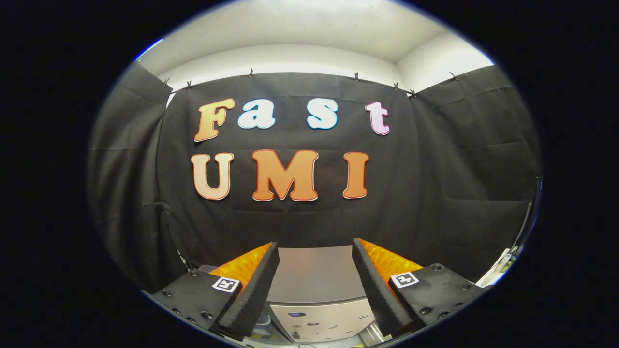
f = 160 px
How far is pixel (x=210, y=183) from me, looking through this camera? The camera is separated from pixel (x=210, y=183) by 809 mm.
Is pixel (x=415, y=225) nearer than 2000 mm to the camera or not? Yes.
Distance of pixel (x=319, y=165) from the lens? The distance from the camera to pixel (x=319, y=165) is 905 mm.
